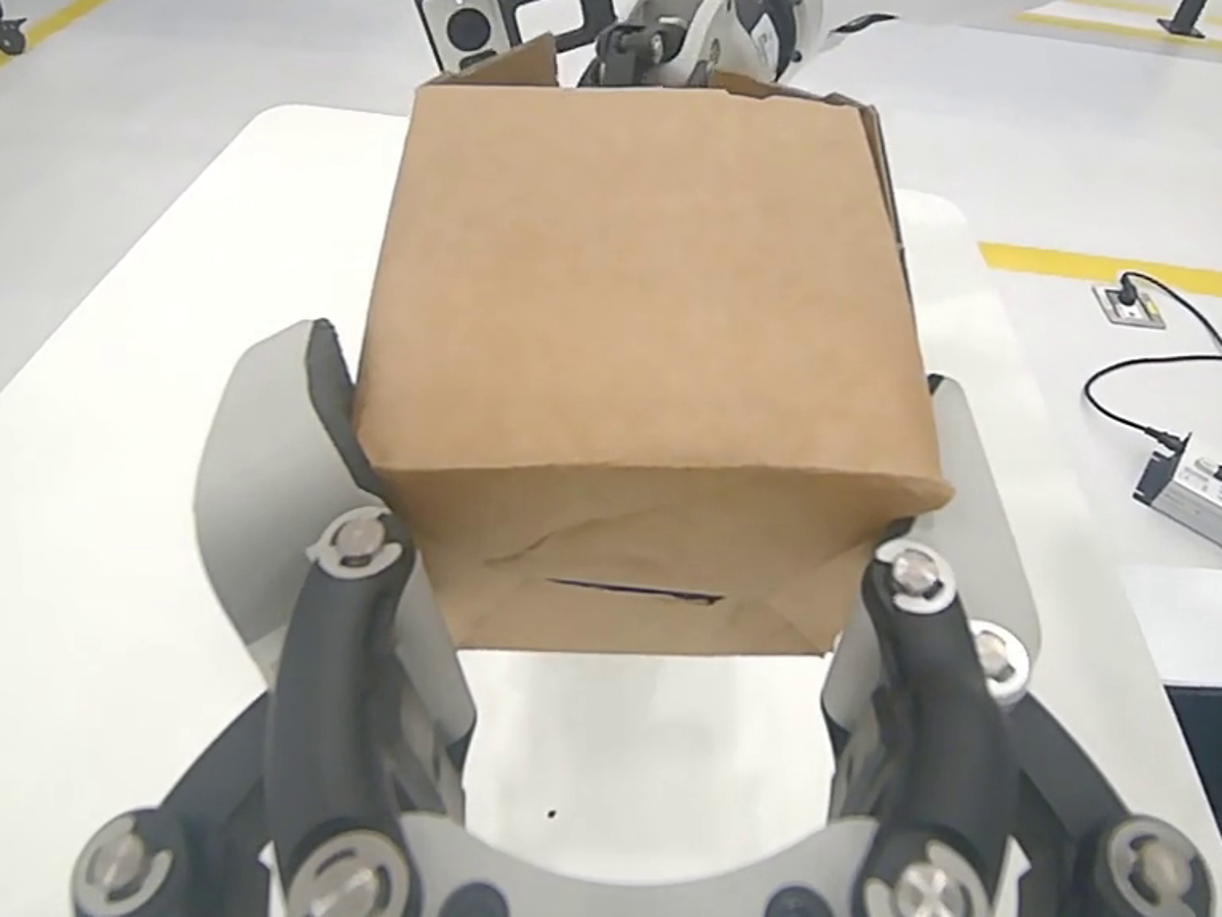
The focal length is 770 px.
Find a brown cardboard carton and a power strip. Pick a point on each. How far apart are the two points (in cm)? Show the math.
Brown cardboard carton: pixel (642, 403), depth ≈ 10.1 cm
Power strip: pixel (1189, 484), depth ≈ 113.9 cm
Gap in the image plane ≈ 84.7 cm
Depth gap = 113.9 − 10.1 = 103.8 cm
Straight-line distance = √(gap in the image plane² + depth gap²) = √(84.7² + 103.8²) = 134.0 cm
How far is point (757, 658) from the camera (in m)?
0.338
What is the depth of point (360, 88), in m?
1.979
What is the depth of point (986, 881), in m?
0.062
